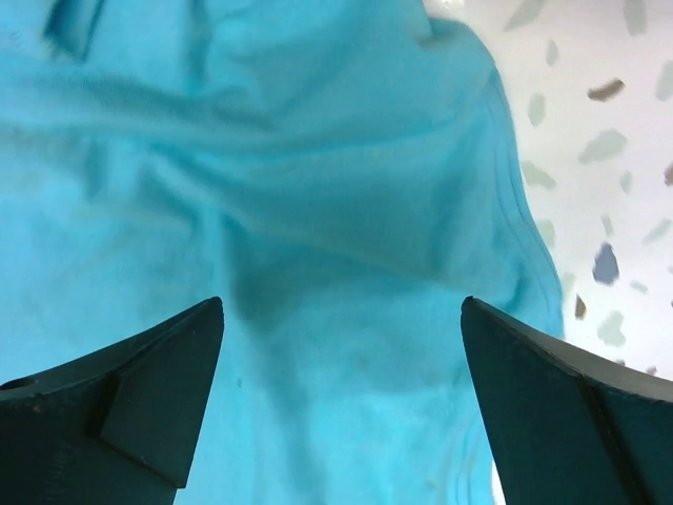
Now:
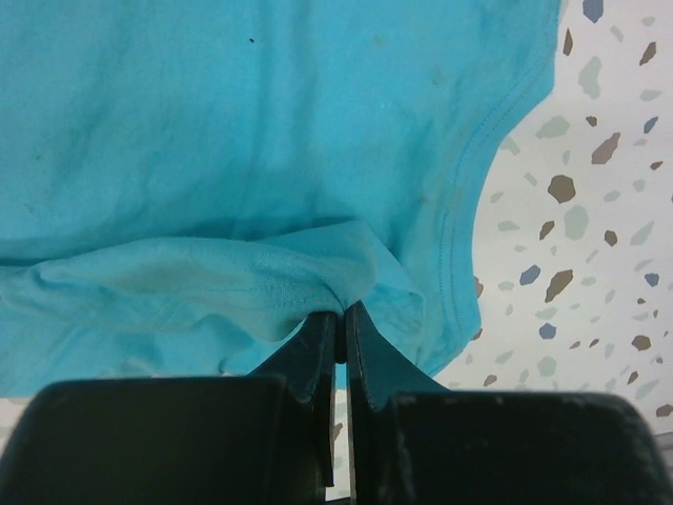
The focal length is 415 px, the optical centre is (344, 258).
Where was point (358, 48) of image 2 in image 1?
[342, 374]
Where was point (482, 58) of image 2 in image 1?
hidden
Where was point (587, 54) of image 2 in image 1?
[604, 311]
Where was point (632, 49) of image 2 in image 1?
[660, 294]
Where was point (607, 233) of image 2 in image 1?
hidden
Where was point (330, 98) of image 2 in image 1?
[321, 417]
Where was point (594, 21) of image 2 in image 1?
[609, 282]
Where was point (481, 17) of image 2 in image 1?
hidden
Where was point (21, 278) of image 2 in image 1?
out of view
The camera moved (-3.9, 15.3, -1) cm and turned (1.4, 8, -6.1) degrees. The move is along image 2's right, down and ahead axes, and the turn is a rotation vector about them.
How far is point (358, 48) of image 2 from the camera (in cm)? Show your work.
Same point in image 1: (342, 374)
Lens distortion: small
Corrected for the turn = (342, 374) rotated by (-1.4, -8, 6.1) degrees = (270, 383)
Shift in y = 383 - 48 = 335 px
Pixels from centre = 383 - 258 = 125 px
Depth = (focal length · move down - pixels from centre · move ahead) / shift = (415 · 15.3 - 125 · (-1)) / 335 = (6349.5 - (-125)) / 335 = 6474.5 / 335 = 19.3 cm
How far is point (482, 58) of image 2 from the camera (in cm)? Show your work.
Same point in image 1: hidden, so can't triangulate
Estimated depth ≈ 20.4 cm
